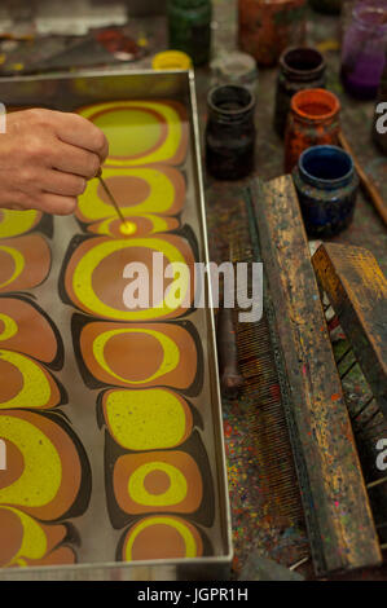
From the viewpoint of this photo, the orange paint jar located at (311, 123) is 94.9 cm away.
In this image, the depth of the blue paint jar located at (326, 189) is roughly 91.5 cm.
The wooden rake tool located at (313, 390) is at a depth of 79.6 cm.
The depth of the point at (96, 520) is 78.3 cm.
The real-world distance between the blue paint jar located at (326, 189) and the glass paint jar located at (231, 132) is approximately 12.8 cm.
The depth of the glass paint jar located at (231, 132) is 98.2 cm.
